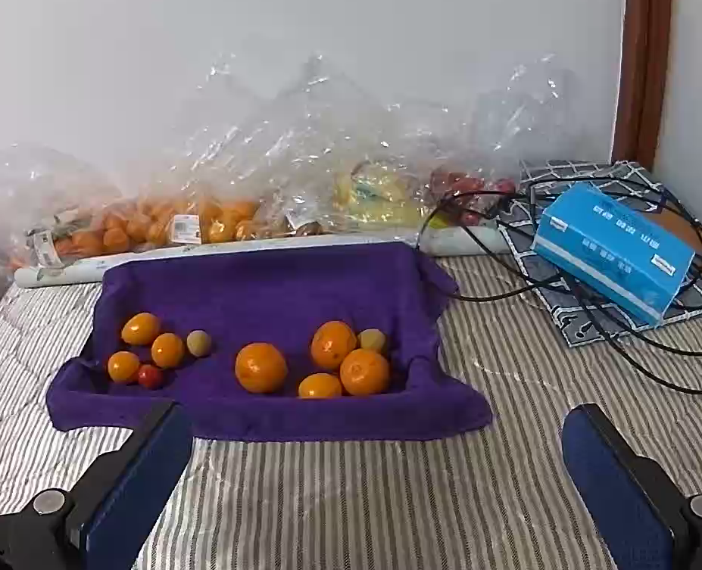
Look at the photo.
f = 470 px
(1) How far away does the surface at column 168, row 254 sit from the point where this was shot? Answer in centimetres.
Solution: approx. 53 centimetres
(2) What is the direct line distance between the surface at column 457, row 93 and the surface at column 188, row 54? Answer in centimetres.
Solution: approx. 37 centimetres
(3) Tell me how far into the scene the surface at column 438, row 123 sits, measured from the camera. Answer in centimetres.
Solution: approx. 52 centimetres
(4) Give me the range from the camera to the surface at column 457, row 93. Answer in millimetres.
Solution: approx. 589 millimetres
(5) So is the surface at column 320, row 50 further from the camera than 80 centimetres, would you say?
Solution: no
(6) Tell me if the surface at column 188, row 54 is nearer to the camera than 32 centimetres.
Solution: no
